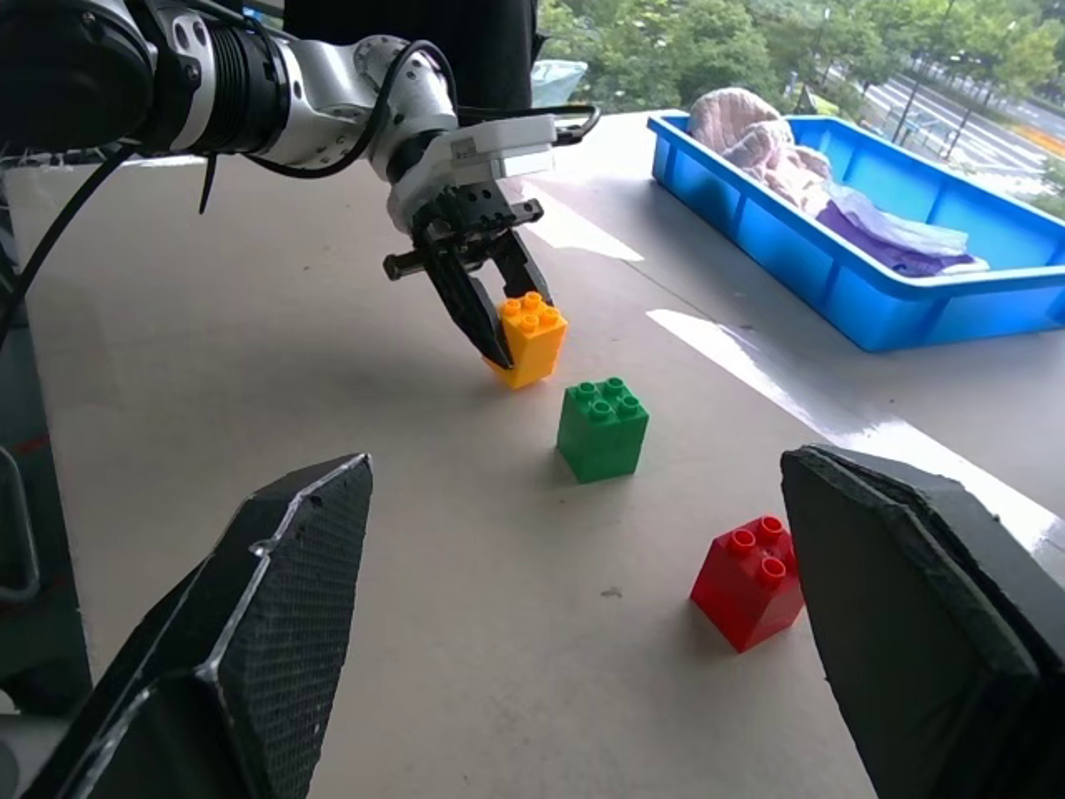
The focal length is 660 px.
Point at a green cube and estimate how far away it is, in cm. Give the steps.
Pixel: (604, 420)
Edges: (594, 383), (611, 476)
Size in the image = √((611 - 594)² + (476 - 383)²) = 95 px
True size ≈ 4.7 cm
Distance = focal length × true size / size in the image = 660 × 4.7 / 95 = 32.7 cm
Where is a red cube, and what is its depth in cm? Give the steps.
Pixel: (749, 591)
Edges: (722, 535), (778, 631)
Size in the image = √((778 - 722)² + (631 - 535)²) = 111 px
True size ≈ 4.3 cm
Distance = focal length × true size / size in the image = 660 × 4.3 / 111 = 25.6 cm
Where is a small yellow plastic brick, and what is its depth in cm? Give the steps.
Pixel: (534, 325)
Edges: (516, 389), (538, 295)
Size in the image = √((538 - 516)² + (389 - 295)²) = 97 px
True size ≈ 5.4 cm
Distance = focal length × true size / size in the image = 660 × 5.4 / 97 = 36.7 cm
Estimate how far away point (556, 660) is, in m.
0.24
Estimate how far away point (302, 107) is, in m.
0.33
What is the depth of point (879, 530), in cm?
7.2
